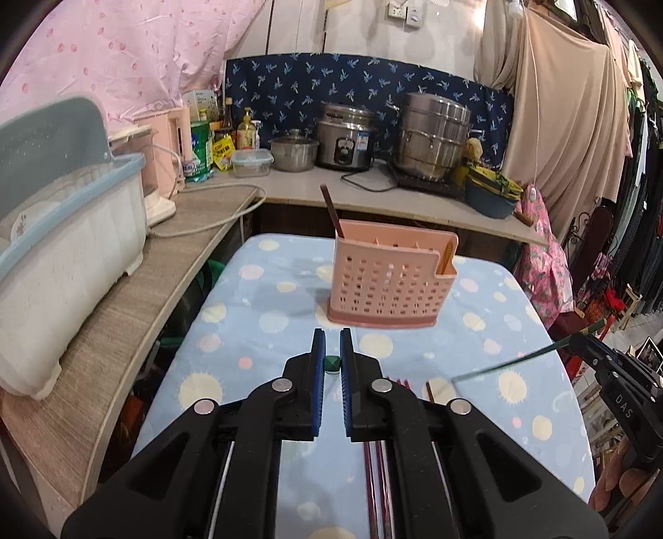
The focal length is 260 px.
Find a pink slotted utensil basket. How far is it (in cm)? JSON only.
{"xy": [388, 283], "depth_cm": 34.5}
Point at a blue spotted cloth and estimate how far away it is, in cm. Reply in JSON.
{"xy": [261, 315], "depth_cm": 38.7}
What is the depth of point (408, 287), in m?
0.34
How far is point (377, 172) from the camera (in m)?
1.02
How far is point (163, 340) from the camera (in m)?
0.47
